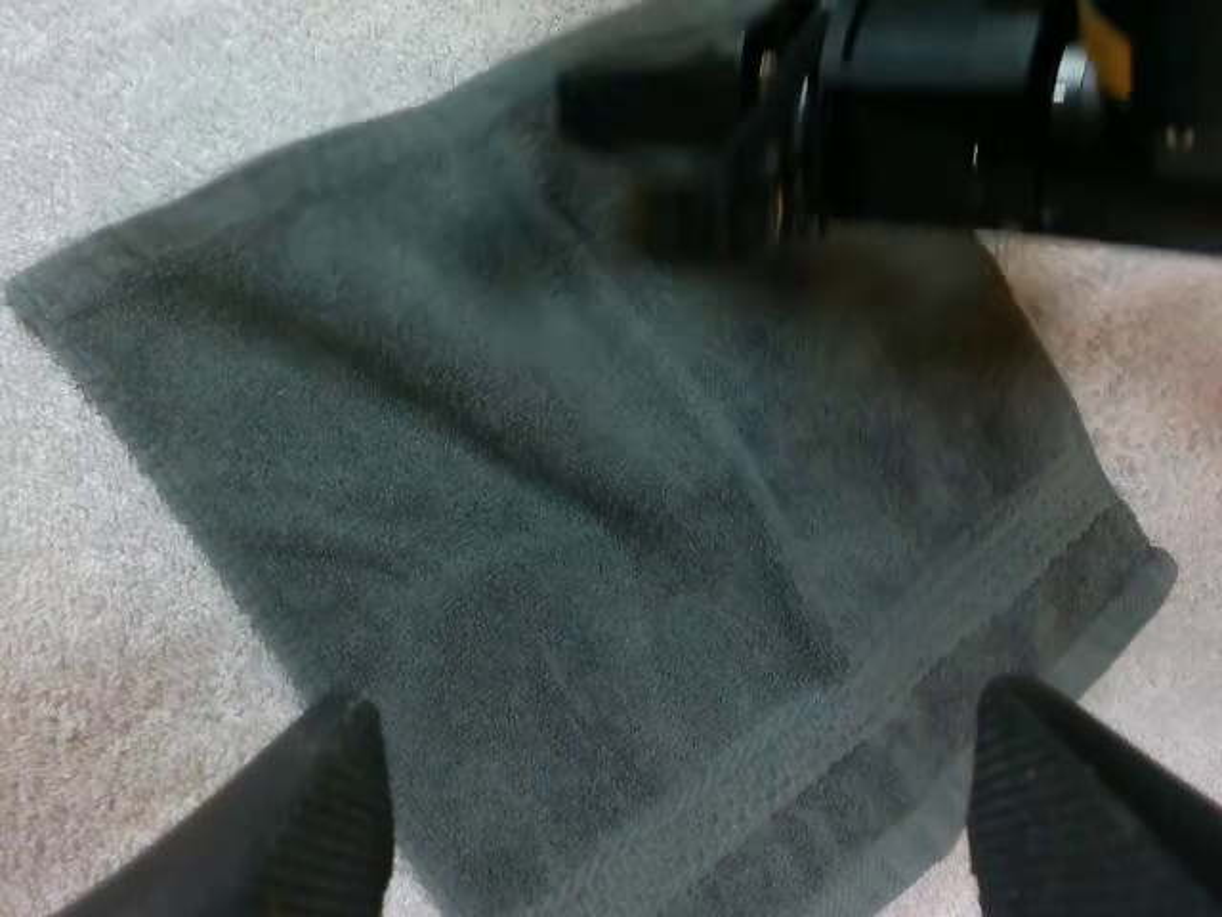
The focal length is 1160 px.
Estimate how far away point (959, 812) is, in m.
0.379
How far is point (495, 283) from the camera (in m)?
0.349
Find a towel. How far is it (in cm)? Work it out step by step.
Pixel: (673, 553)
Edges: (385, 119), (918, 869)
Apparent span = √((918 − 385)² + (869 − 119)²) = 920 px
Real span ≈ 28.2 cm
Depth = focal length × real span / apparent span = 1160 × 28.2 / 920 = 35.6 cm
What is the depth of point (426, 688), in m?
0.318
